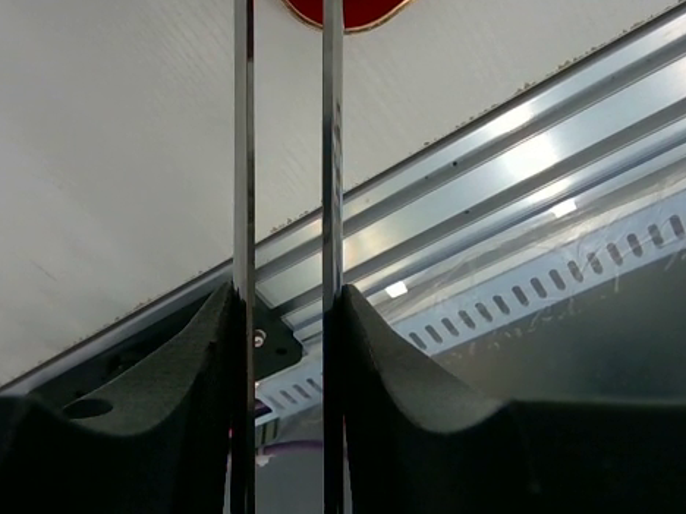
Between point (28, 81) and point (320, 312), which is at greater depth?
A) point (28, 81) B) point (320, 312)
B)
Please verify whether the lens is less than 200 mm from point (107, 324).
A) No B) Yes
A)
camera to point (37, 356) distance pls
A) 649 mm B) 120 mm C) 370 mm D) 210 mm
C)
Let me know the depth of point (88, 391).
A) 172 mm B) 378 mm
B)
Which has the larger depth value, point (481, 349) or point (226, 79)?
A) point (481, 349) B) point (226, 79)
A)
